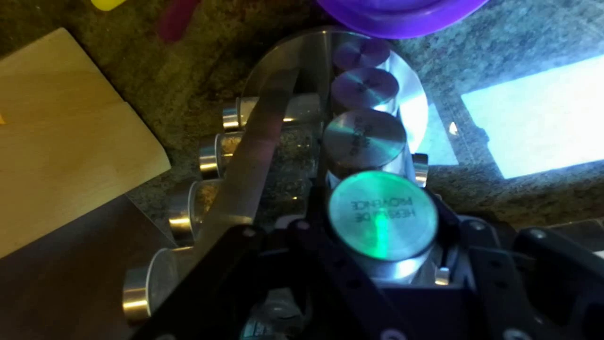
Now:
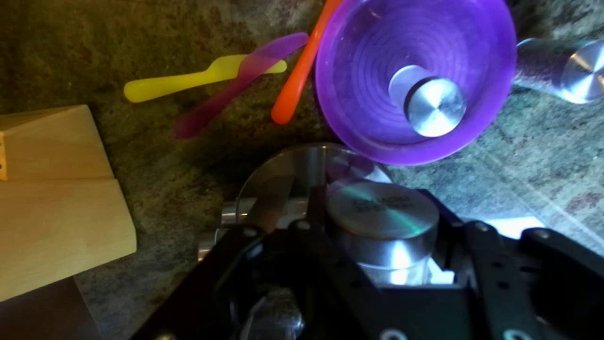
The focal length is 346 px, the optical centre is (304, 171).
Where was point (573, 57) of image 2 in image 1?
out of view
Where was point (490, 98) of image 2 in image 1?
out of view
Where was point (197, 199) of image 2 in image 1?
[211, 106]
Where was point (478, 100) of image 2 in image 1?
out of view
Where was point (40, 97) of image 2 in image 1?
[19, 30]
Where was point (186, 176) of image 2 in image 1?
[191, 84]
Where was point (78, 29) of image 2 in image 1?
out of view
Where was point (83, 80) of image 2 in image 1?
[49, 0]
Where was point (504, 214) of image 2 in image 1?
[570, 49]
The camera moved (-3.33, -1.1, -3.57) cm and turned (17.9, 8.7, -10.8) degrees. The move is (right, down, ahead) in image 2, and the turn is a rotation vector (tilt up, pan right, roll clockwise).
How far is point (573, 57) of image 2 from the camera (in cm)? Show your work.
Match in image 1: out of view, so can't triangulate
Depth ≈ 24.9 cm
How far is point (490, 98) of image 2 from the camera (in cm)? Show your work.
Match in image 1: out of view, so can't triangulate
Depth ≈ 33.8 cm
